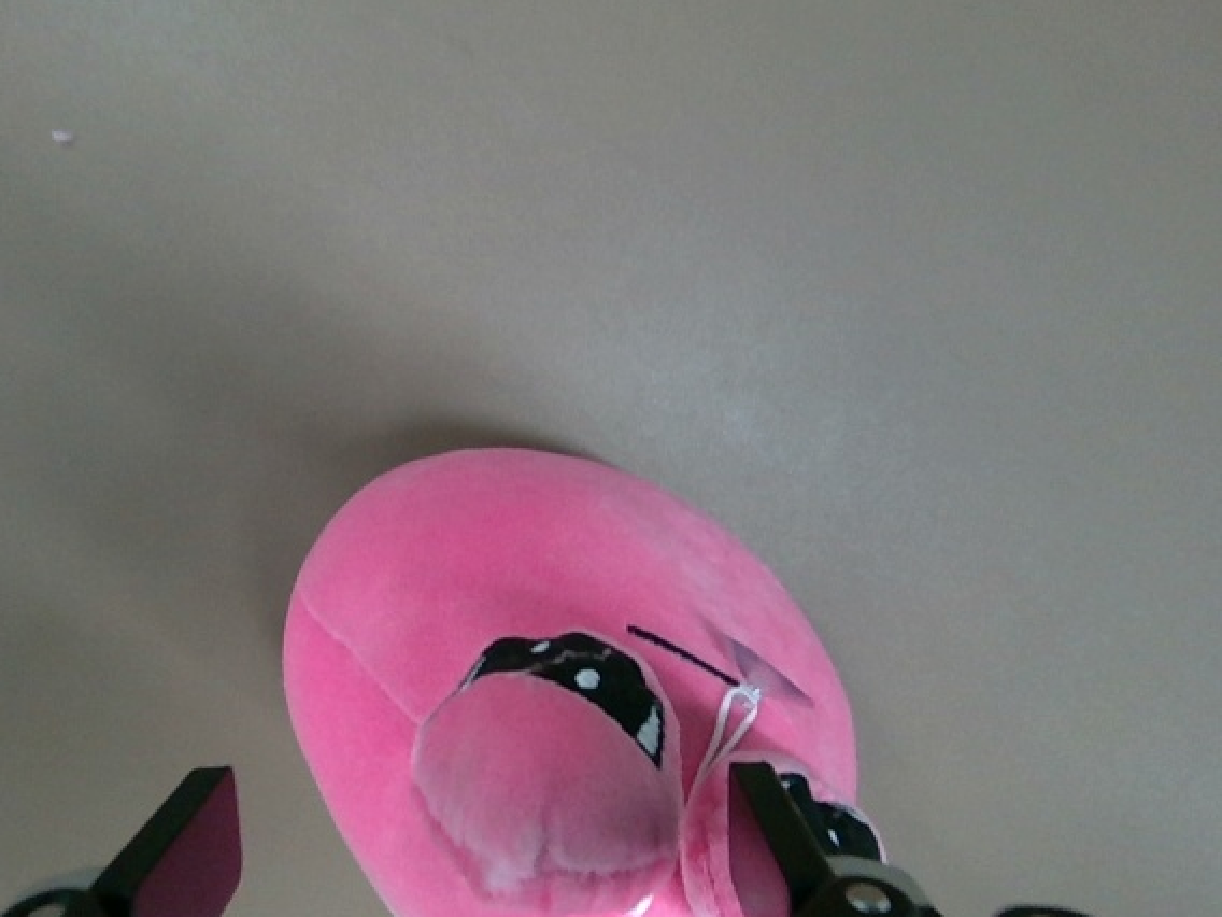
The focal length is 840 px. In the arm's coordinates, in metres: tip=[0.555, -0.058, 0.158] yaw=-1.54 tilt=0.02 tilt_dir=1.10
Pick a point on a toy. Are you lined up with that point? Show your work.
Toy: at (556, 603)
Where the gripper would land: (497, 695)
Offset right in the picture: about 0.015 m
Offset up in the picture: about 0.011 m
Picture right, in the arm's axes = (cos(yaw), sin(yaw)) = (cos(-1.54), sin(-1.54)) = (0.031, -1.000)
Picture up, in the arm's axes = (-sin(yaw), cos(yaw)) = (1.000, 0.031)
Move = offset right * picture right + offset up * picture up = 0.015 * (0.031, -1.000) + 0.011 * (1.000, 0.031) = (0.011, -0.015) m
Target = tip + move = (0.555, -0.058) + (0.011, -0.015) = (0.566, -0.073) m
Length of the move = sqrt(0.011^2 + (-0.015)^2) = 0.019 m
Lined up (within 0.02 m)? 0.019 < 0.02, so yes
